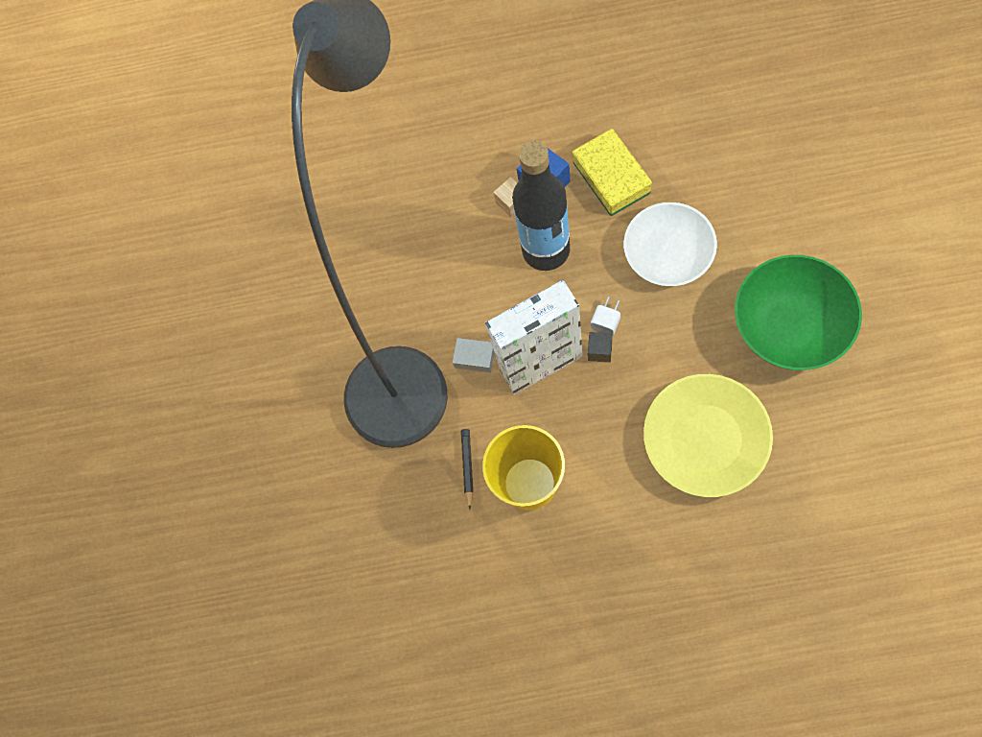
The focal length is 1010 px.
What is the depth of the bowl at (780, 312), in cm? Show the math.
Real size ≈ 14.0 cm
Edge pixels: (735, 312), (861, 312)
Size in pixels = 861 - 735 = 126 px
Distance from the camera = focal length · real size / size in pixels = 1010 · 14.0 / 126 = 112.2 cm
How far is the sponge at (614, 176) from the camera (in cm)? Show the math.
Real size ≈ 9.7 cm
Edge pixels: (590, 141), (633, 203)
Size in pixels = √((633 - 590)² + (203 - 141)²) = 75 px
Distance from the camera = focal length · real size / size in pixels = 1010 · 9.7 / 75 = 130.6 cm
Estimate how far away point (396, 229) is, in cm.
128.9
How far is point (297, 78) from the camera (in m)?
0.815
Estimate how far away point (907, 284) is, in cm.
119.4
